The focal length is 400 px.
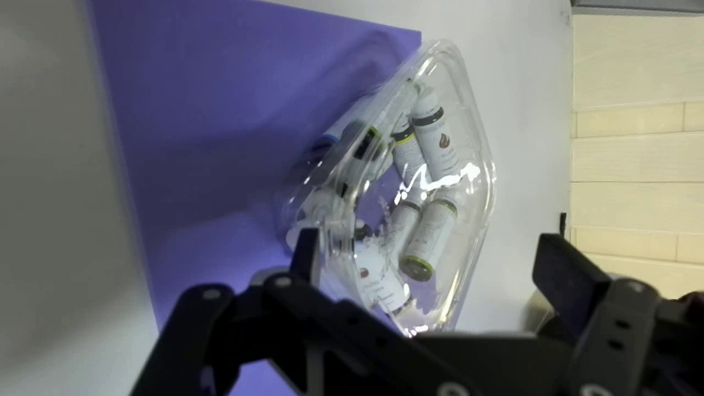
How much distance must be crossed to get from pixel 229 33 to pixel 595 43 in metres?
4.44

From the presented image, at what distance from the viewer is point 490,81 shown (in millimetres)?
495

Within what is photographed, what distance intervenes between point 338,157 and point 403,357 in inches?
6.48

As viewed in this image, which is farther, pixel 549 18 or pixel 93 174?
pixel 549 18

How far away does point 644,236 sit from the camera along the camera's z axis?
12.461ft

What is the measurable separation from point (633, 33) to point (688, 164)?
1.26 metres

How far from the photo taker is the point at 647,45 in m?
3.55

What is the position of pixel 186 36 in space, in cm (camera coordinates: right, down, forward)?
(-7.8, -7.6, 18.8)

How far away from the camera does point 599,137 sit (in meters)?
3.88

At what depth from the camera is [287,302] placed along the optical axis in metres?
0.11

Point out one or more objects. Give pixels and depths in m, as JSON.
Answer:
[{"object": "tub", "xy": [471, 220], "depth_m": 0.322}]

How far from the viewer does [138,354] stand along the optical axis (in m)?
0.18

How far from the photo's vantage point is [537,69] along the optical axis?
65.9 centimetres

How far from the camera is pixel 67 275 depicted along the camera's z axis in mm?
155

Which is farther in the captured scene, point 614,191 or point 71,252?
point 614,191

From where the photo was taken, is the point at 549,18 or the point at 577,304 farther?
the point at 549,18

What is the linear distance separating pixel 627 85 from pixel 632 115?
27.7cm

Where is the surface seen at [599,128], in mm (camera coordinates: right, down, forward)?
(2342, -684, 3864)
